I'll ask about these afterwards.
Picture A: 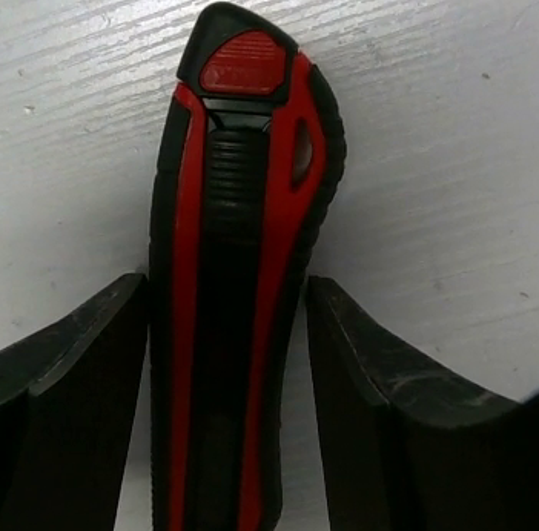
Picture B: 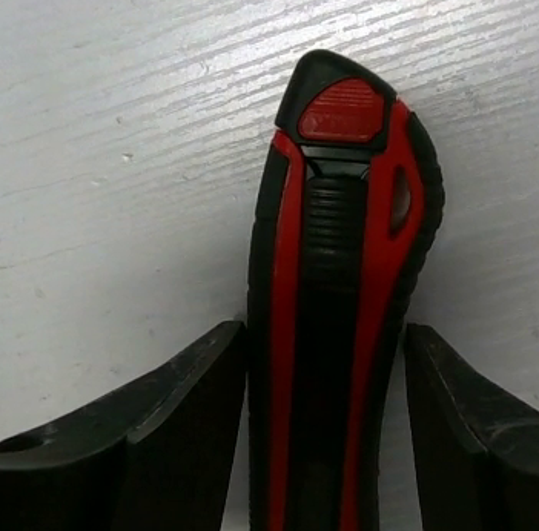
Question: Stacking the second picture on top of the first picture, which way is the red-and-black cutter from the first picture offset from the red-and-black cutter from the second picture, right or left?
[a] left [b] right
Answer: a

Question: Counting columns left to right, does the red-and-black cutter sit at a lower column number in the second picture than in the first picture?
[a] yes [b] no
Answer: b

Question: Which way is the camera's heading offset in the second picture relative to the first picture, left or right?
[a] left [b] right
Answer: a

